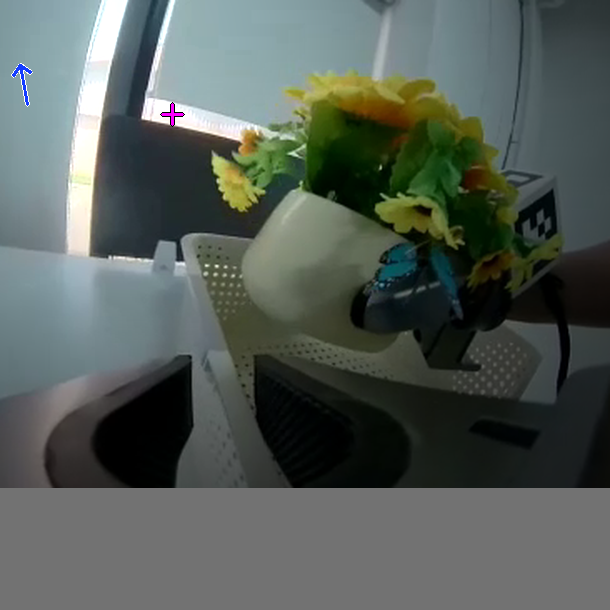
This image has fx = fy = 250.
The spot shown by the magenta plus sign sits 545 mm from the camera.
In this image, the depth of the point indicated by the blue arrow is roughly 223 mm.
